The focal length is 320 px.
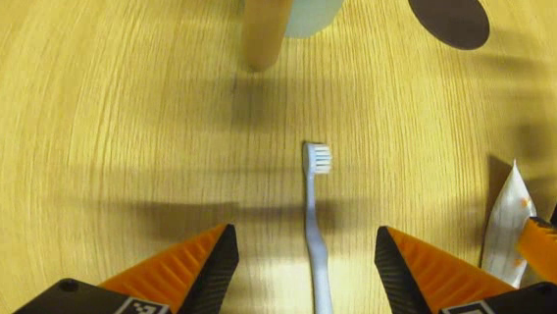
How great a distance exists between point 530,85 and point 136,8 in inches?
15.84

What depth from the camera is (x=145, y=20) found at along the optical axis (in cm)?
22.3

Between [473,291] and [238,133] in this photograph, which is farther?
[238,133]

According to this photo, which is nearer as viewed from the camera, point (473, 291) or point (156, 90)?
point (473, 291)

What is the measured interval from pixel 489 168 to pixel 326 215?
0.502 ft

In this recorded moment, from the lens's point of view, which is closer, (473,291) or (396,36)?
(473,291)

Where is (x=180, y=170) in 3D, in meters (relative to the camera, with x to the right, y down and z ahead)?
(-0.068, 0.012, 0.212)

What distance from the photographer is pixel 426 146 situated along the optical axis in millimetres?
228

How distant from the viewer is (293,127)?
0.733 feet

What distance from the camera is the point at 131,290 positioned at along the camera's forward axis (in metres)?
0.10

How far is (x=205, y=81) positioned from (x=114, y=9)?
0.398 ft

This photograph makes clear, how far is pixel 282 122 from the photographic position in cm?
22.3

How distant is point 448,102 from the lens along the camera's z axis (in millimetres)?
234

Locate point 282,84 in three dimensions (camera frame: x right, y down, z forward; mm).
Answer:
(3, -60, 226)

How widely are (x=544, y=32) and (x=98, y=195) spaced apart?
52.0 cm

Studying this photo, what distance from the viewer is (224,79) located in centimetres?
22.3

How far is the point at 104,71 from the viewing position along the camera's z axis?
0.21 meters

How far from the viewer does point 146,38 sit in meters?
0.22

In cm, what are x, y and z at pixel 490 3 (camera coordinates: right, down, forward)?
(24.9, -19.3, 26.2)

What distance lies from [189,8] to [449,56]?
0.24m

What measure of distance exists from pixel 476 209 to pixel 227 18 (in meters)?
0.28
